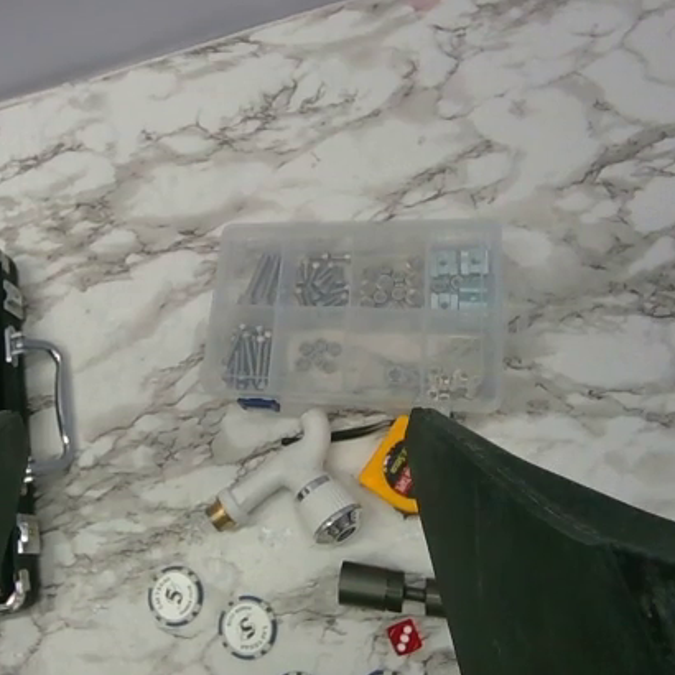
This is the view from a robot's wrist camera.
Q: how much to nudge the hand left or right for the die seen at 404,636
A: 10.7 centimeters right
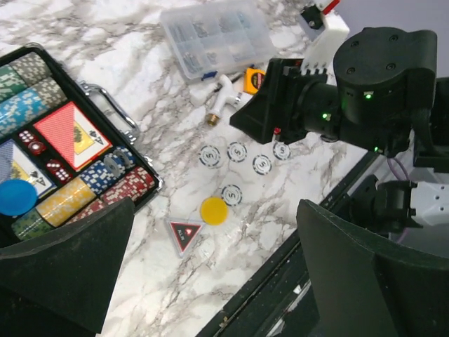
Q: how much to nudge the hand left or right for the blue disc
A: 27.8 centimeters left
